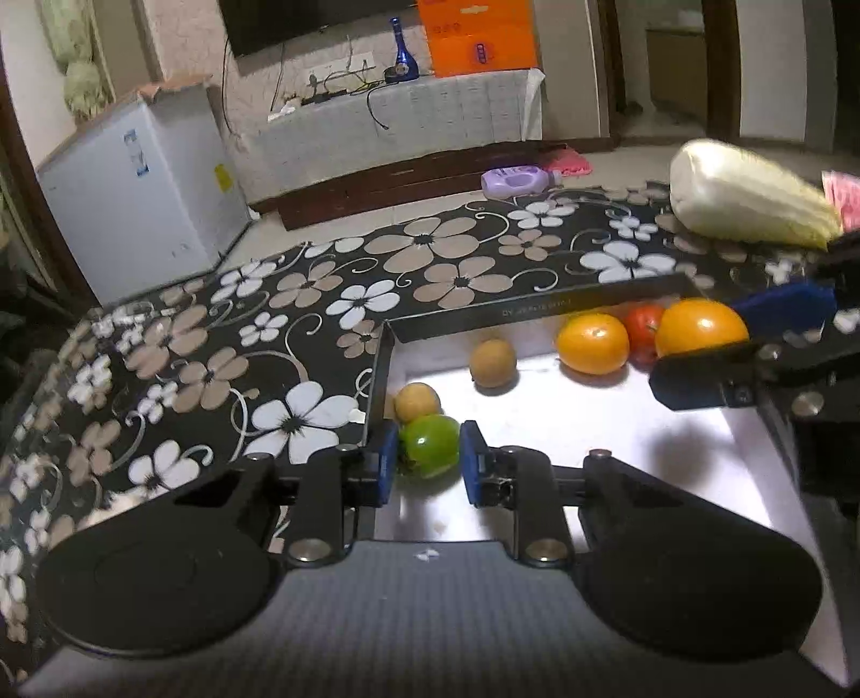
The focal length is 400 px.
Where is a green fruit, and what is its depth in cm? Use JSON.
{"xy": [430, 446], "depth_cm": 15.7}
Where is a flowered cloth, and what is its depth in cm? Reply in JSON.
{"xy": [301, 322], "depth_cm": 30.5}
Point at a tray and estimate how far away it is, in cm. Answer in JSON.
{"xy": [538, 314], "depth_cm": 21.0}
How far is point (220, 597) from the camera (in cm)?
4.4
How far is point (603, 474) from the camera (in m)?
0.085
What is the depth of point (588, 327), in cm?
19.4
